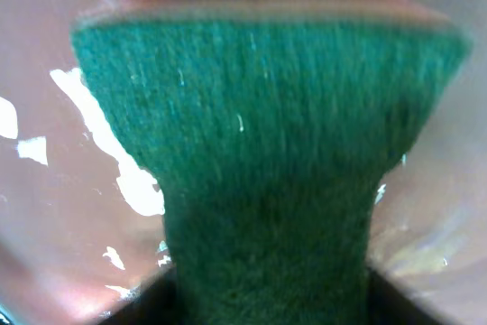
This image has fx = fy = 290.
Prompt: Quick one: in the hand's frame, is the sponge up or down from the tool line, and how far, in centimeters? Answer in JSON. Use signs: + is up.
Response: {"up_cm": 5.7}

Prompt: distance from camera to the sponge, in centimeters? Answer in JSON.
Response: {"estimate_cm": 5.8}

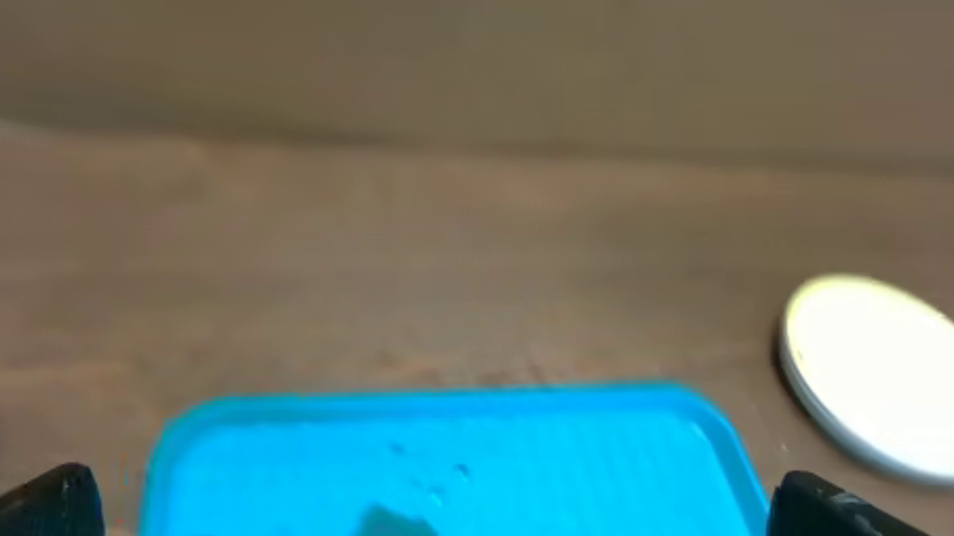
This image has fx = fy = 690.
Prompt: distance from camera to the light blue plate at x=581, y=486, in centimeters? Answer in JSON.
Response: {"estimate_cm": 47.3}

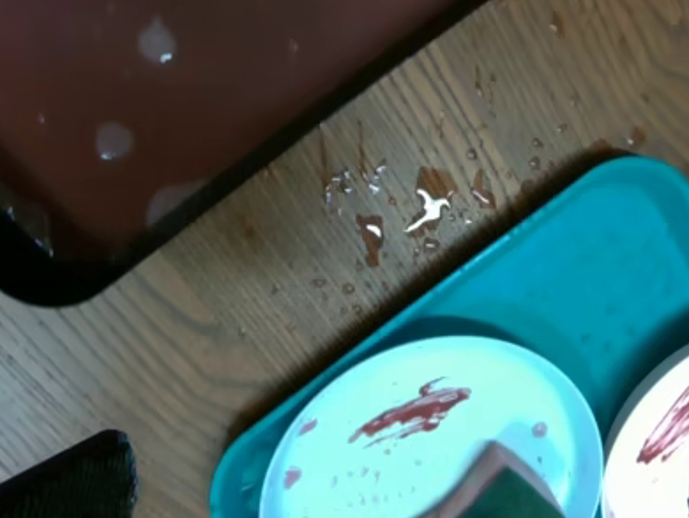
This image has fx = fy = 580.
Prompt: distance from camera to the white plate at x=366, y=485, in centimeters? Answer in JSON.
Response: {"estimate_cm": 30.8}

